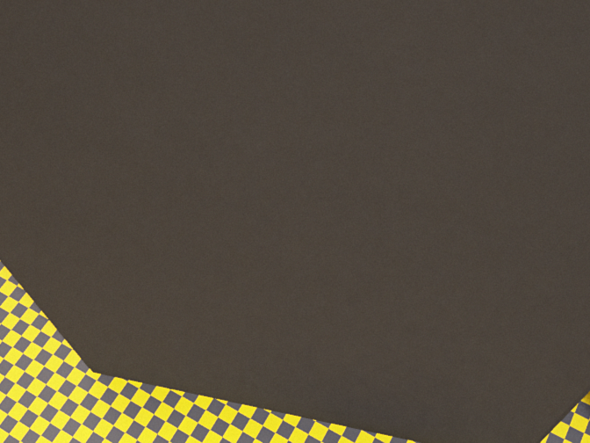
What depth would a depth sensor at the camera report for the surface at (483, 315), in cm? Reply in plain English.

44.2 cm from the camera.

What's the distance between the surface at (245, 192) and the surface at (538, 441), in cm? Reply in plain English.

39.8 cm

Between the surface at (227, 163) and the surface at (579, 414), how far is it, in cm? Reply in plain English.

approx 51.0 cm

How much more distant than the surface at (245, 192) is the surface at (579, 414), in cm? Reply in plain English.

Close to 33.0 cm.

